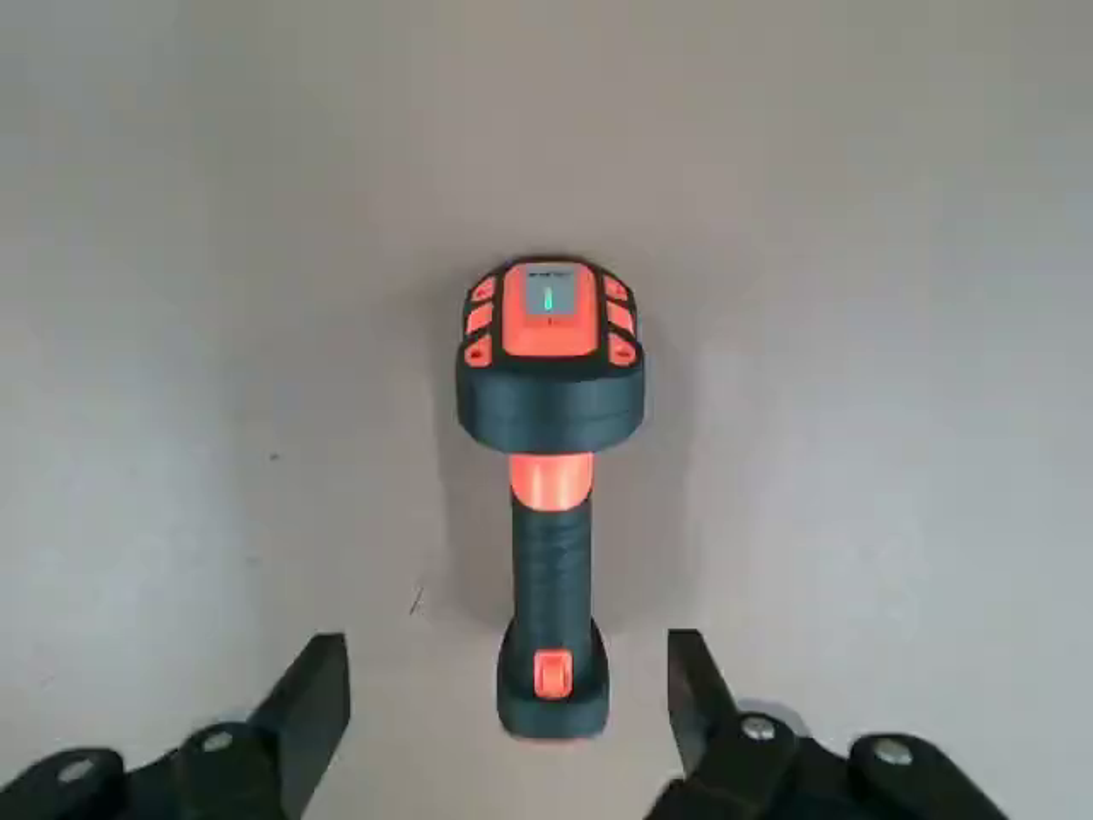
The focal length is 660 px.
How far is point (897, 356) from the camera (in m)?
0.30
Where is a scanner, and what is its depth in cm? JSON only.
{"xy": [549, 494], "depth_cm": 23.9}
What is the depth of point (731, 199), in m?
0.29
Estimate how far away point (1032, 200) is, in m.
0.29
